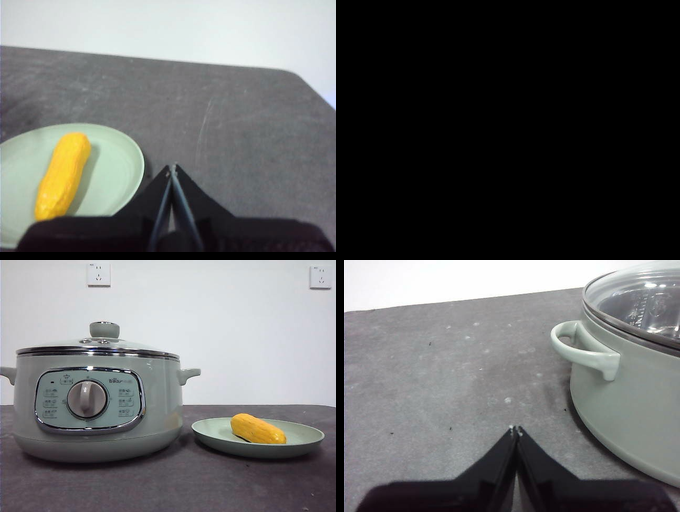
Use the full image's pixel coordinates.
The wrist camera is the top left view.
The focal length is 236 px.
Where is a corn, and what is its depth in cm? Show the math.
Location: (63, 176)
Edge pixels: (46, 171), (78, 185)
Span in pixels = sqrt((78 - 46)^2 + (185 - 171)^2) = 35 px
Real span: about 3.7 cm
Depth = focal length * real span / span in pixels = 236 * 3.7 / 35 = 24.9 cm
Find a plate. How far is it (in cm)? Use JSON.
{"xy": [123, 174], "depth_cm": 31.1}
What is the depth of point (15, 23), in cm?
74.8
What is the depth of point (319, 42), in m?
0.693
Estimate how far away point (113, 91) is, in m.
0.533
